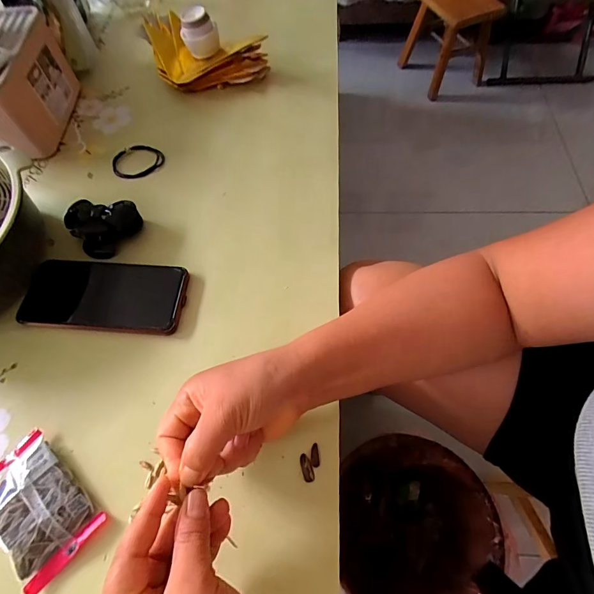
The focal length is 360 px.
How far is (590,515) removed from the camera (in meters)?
0.24

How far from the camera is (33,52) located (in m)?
0.45

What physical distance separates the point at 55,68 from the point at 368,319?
0.55 meters

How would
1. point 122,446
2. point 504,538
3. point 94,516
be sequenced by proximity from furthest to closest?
point 504,538, point 122,446, point 94,516

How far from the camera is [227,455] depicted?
0.26m

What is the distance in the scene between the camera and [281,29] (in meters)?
0.69

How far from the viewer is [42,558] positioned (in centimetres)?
27.7

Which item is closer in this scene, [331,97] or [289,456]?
[289,456]

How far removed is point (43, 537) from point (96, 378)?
0.416 ft

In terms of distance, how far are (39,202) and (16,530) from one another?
36.5 cm

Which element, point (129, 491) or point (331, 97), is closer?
point (129, 491)

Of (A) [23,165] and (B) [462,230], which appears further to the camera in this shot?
(B) [462,230]

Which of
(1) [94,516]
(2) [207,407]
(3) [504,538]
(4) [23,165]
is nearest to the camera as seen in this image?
(2) [207,407]

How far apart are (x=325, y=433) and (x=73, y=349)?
25.8 cm

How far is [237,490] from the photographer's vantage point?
294mm

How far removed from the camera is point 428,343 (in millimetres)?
293

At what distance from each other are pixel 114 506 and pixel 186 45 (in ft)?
1.93

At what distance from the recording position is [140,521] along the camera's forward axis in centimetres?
22.0

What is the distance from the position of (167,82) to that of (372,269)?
0.41 metres

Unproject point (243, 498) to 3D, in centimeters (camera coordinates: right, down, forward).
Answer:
(-4.4, 16.3, 29.2)

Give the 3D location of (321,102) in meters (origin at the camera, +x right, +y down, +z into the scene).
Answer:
(0.037, -0.293, 0.543)

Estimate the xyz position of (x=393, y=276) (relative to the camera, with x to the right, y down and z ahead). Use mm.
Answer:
(100, -21, 373)

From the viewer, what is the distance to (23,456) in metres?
0.31
